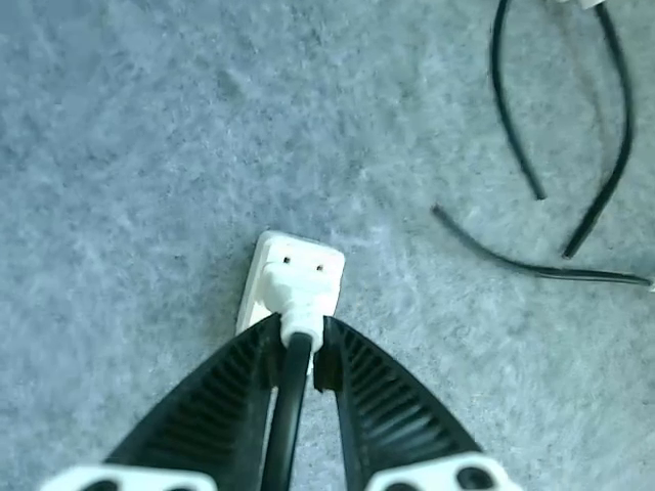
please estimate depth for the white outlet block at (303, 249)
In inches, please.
6.0 inches
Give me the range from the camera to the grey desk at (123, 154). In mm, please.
152 millimeters
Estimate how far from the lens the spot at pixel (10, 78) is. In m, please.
0.140 meters
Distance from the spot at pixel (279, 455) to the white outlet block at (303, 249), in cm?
7.1 centimeters
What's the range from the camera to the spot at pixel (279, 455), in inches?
3.8 inches
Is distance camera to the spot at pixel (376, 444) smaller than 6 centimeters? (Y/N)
N
